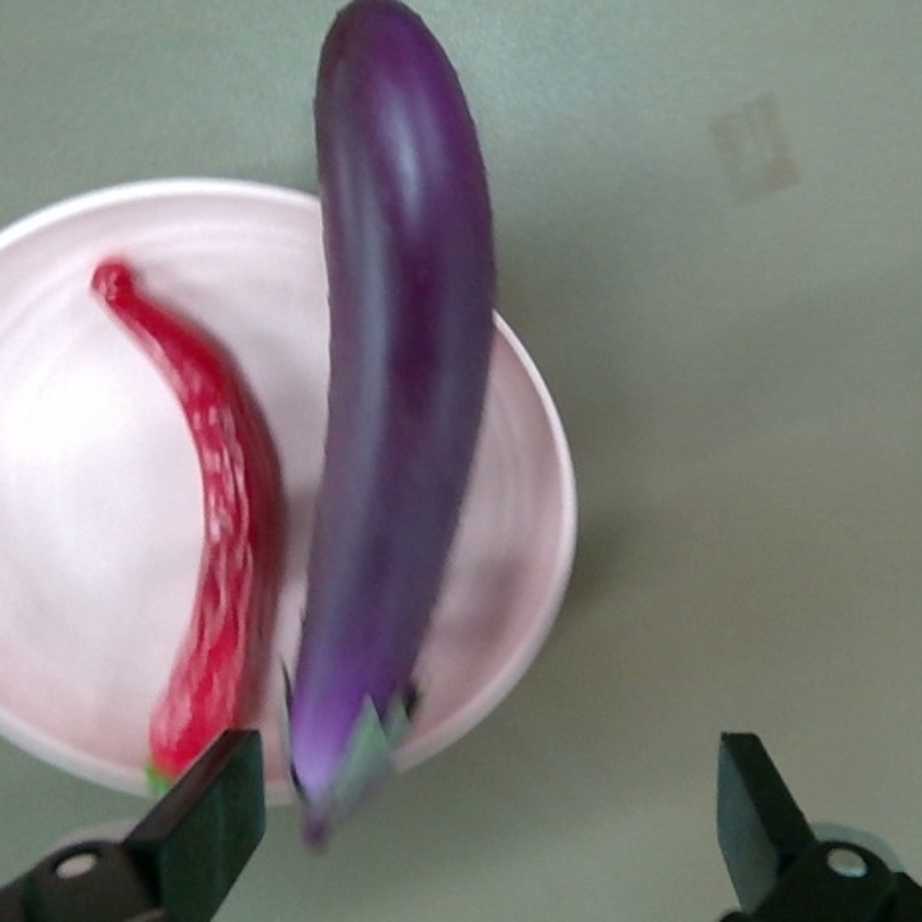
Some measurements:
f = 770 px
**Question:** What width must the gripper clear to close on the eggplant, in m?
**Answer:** approx. 0.04 m

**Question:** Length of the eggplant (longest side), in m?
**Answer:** approx. 0.21 m

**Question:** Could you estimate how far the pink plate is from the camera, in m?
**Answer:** approx. 0.24 m

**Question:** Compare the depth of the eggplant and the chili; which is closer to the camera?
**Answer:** the eggplant

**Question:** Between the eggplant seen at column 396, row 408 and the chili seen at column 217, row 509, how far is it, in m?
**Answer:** approx. 0.08 m

